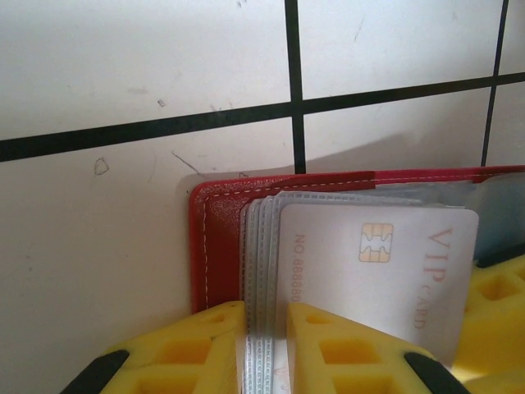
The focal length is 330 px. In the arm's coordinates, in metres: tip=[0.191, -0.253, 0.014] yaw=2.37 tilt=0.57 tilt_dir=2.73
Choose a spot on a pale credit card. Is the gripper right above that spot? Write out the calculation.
Pale credit card: at (389, 268)
Spot straight below the gripper: (265, 317)
Gap right in the image ~ 0.028 m
Gap up in the image ~ 0.016 m
Image right, in the arm's axes = (cos(yaw), sin(yaw)) = (cos(2.37), sin(2.37)) = (-0.717, 0.697)
Image up, in the arm's axes = (-sin(yaw), cos(yaw)) = (-0.697, -0.717)
Move = gap right * image right + gap up * image up = 0.028 * (-0.717, 0.697) + 0.016 * (-0.697, -0.717) = (-0.031, 0.008) m
Goal = tip + move = (0.191, -0.253) + (-0.031, 0.008) = (0.160, -0.245) m
Length of the move = sqrt((-0.031)**2 + 0.008**2) = 0.032 m
Lined up (within 0.02 m)? 0.032 >= 0.02, so no
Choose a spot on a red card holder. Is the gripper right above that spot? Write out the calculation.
Red card holder: at (217, 201)
Spot straight below the gripper: (265, 317)
Gap right in the image ~ -0.012 m
Gap up in the image ~ 0.036 m
Image right, in the arm's axes = (cos(yaw), sin(yaw)) = (cos(2.37), sin(2.37)) = (-0.717, 0.697)
Image up, in the arm's axes = (-sin(yaw), cos(yaw)) = (-0.697, -0.717)
Move = gap right * image right + gap up * image up = -0.012 * (-0.717, 0.697) + 0.036 * (-0.697, -0.717) = (-0.016, -0.034) m
Goal = tip + move = (0.191, -0.253) + (-0.016, -0.034) = (0.175, -0.287) m
Length of the move = sqrt((-0.016)**2 + (-0.034)**2) = 0.038 m
Lined up (within 0.02 m)? 0.038 >= 0.02, so no
